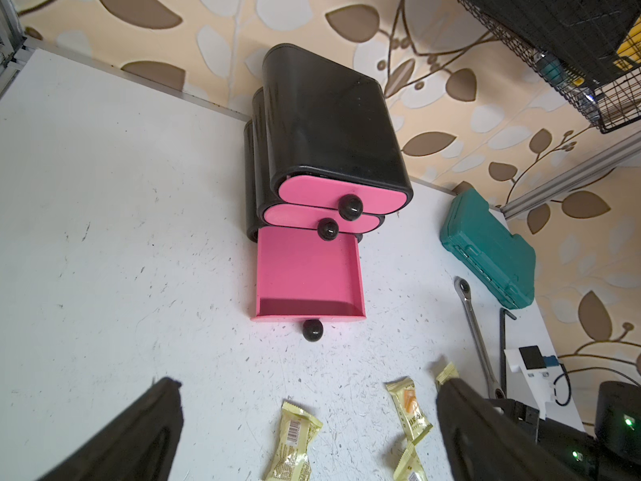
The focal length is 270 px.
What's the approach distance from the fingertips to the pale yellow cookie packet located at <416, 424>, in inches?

7.3 in

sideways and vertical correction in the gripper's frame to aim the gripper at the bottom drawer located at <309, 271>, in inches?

0.2 in to the left; 5.9 in down

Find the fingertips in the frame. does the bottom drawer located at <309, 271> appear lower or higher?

higher

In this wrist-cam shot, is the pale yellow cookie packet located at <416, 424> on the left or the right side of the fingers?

right

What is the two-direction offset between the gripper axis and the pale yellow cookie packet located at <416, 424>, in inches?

6.3 in to the right; 13.3 in down

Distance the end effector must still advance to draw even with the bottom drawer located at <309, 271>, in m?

0.302 m

